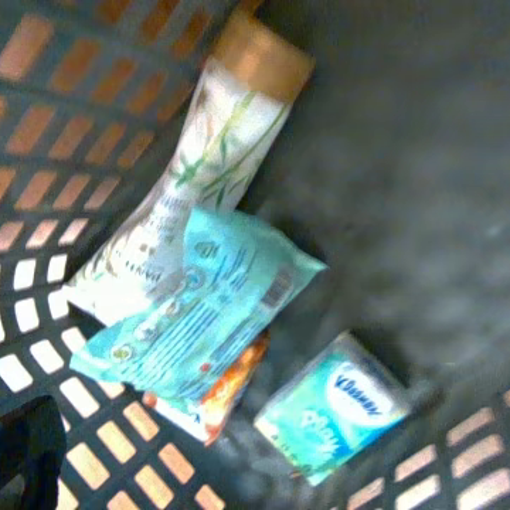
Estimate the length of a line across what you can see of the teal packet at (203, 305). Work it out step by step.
Physical span ≈ 12.3 cm
Endpoints: (136, 388), (268, 227)
Apparent span = √((268 − 136)² + (388 − 227)²) = 208 px
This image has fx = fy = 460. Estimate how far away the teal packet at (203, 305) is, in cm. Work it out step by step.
Distance = focal length × physical span / apparent span = 460 × 12.3 / 208 = 27.2 cm
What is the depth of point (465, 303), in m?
0.258
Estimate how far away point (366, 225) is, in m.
0.274
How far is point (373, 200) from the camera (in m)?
0.270
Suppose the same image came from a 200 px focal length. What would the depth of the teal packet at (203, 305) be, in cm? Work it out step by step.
Distance = focal length × physical span / apparent span = 200 × 12.3 / 208 = 11.8 cm
